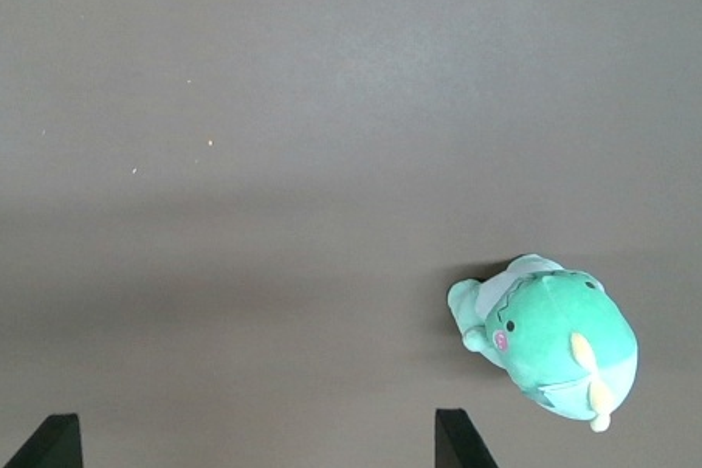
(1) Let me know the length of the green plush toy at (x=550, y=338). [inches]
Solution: 5.8 inches
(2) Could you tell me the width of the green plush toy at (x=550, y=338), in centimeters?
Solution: 9.9 centimeters
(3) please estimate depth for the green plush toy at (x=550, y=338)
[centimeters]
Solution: 43.0 centimeters
